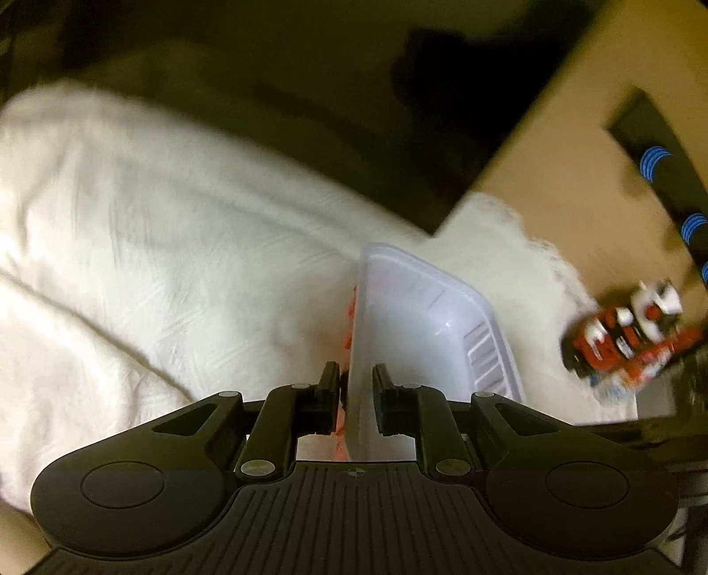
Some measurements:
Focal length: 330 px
Question: So how far is the dark panel @ column 309, row 89 from the white textured cloth @ column 155, row 265? (in m)
Answer: Just about 0.214 m.

Question: Where along the depth axis is the dark panel @ column 309, row 89, counting from the camera? (in m)
Answer: Somewhere near 0.259 m.

Question: which one is more distant the white textured cloth @ column 155, row 265 or the spot at column 288, row 403
Answer: The white textured cloth @ column 155, row 265 is further away.

Question: The spot at column 116, row 366 is how far from the spot at column 288, row 403? (in m)
Answer: Looks like 0.228 m.

Question: What's the depth to the spot at column 198, row 269? (in m)
Answer: Its depth is about 0.280 m.

Question: Depth estimate for the spot at column 249, row 385, please. (in m)
Answer: 0.272 m.

